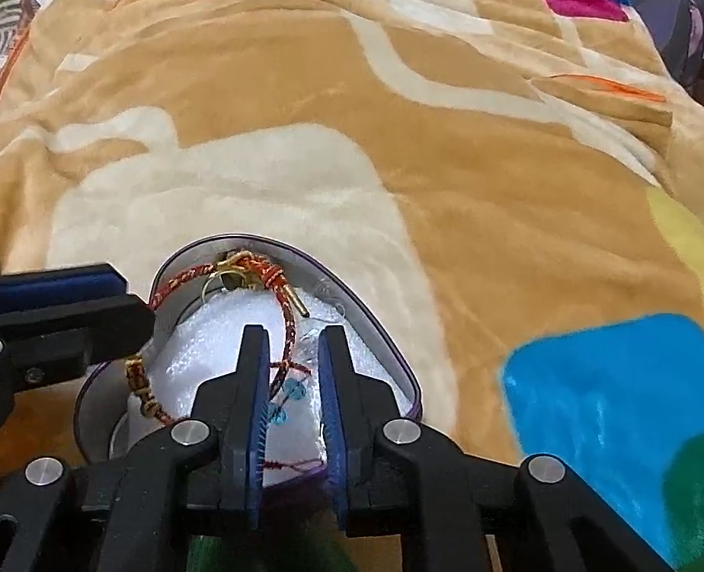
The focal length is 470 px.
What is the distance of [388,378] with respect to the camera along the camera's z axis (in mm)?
138

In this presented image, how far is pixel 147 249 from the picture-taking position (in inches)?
7.79

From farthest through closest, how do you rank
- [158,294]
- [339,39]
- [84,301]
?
[339,39] > [158,294] > [84,301]

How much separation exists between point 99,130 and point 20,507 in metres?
0.244

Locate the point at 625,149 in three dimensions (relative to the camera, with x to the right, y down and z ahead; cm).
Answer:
(18.4, -8.2, 26.4)

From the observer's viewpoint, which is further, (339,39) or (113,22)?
(113,22)

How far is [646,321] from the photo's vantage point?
168 mm

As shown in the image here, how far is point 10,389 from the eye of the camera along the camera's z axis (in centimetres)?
8.0

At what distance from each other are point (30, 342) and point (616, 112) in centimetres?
38.1

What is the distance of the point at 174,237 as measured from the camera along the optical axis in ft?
0.664

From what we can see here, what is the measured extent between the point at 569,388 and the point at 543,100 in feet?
0.604

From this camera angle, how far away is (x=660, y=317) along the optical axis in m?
0.169

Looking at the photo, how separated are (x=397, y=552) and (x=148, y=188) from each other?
196 mm

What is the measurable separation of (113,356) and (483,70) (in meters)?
0.255

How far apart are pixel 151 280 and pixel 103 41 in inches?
12.65

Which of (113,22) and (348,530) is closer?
(348,530)

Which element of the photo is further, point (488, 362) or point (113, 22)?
point (113, 22)

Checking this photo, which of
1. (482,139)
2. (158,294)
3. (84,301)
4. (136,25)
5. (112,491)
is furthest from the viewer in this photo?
(136,25)

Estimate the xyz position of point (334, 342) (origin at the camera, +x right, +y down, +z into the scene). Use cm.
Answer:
(-0.4, 1.4, 11.4)

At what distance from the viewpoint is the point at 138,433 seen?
0.131 meters

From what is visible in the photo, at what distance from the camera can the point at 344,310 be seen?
6.13 inches

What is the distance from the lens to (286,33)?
252 mm

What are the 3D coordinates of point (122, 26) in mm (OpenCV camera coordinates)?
(-218, -249, 365)
